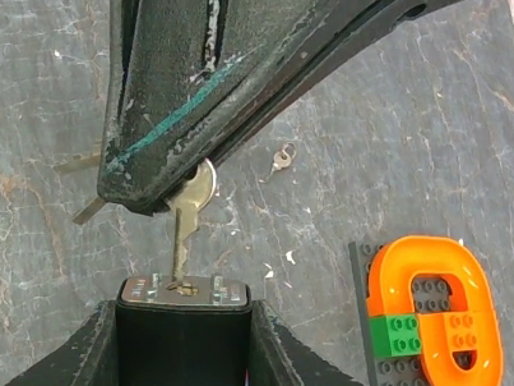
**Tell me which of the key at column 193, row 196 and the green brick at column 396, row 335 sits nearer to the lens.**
key

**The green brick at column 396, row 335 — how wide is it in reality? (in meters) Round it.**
0.04

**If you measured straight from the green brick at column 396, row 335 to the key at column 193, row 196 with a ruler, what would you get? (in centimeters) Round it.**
34

